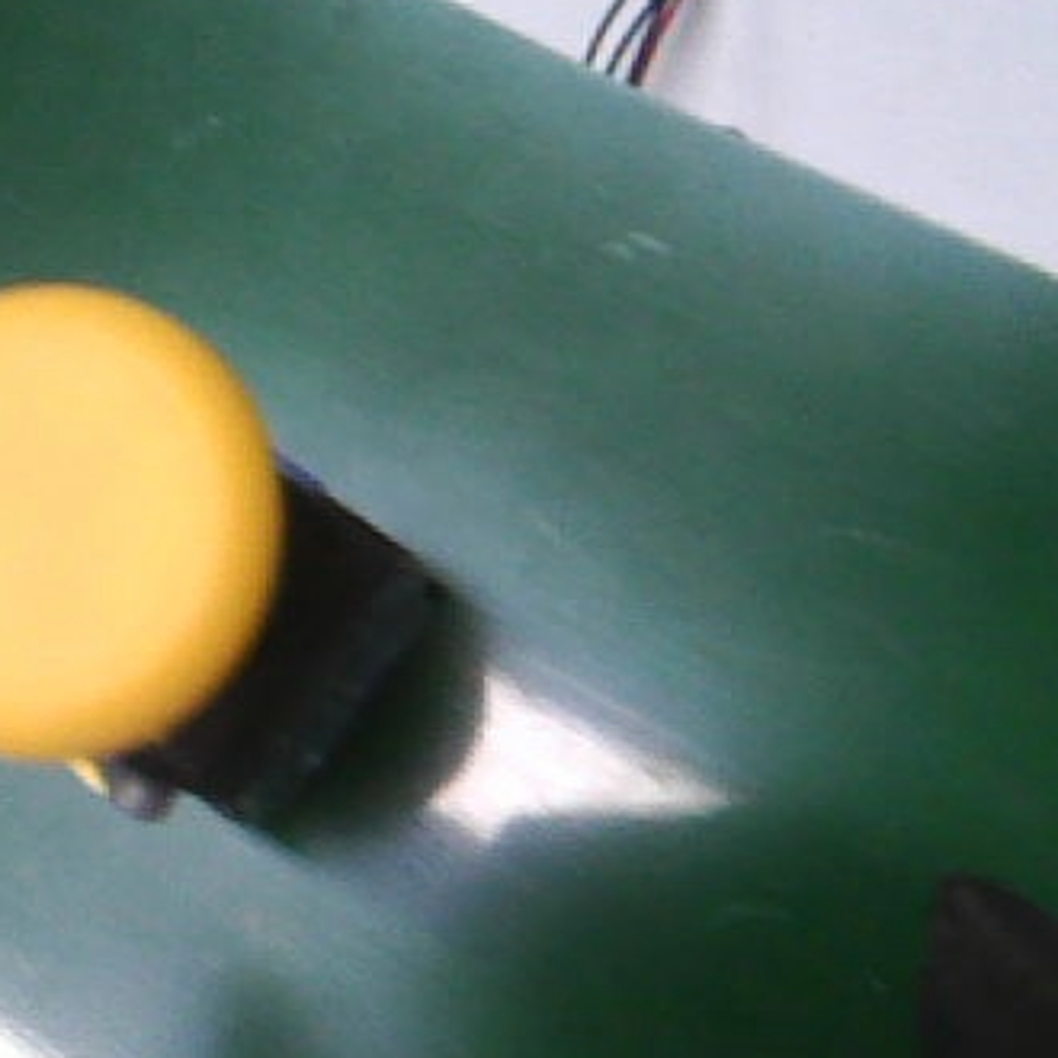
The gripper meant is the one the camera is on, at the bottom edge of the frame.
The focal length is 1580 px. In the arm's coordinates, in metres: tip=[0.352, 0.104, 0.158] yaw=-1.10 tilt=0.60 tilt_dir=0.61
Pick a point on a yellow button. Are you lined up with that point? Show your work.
Yellow button: at (52, 498)
Going straight down, the gripper lands at: (484, 1001)
Offset right in the image ≈ -0.029 m
Offset up in the image ≈ 0.040 m
Image right, in the arm's axes = (cos(yaw), sin(yaw)) = (cos(-1.10), sin(-1.10)) = (0.454, -0.891)
Image up, in the arm's axes = (-sin(yaw), cos(yaw)) = (0.891, 0.454)
Move = offset right × image right + offset up × image up = -0.029 × (0.454, -0.891) + 0.040 × (0.891, 0.454) = (0.022, 0.044) m
Goal = tip + move = (0.352, 0.104) + (0.022, 0.044) = (0.374, 0.148) m
Distance to move = √(0.022² + 0.044²) = 0.049 m
Lined up (within 0.02 m)? 0.049 ≥ 0.02, so no
